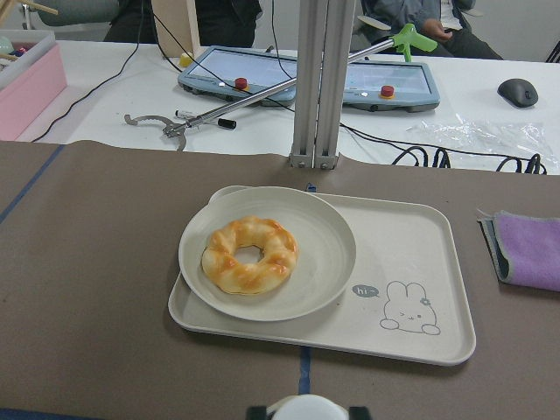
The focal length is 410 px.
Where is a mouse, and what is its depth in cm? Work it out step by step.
Location: (518, 91)
Opposite edges: (505, 81), (534, 103)
Span in the image = √((534 - 505)² + (103 - 81)²) = 36 px
Real span ≈ 9.2 cm
Depth = focal length · real span / span in the image = 410 · 9.2 / 36 = 104.8 cm
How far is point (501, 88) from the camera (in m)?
1.02
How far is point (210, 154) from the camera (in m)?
0.63
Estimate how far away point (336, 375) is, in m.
0.38
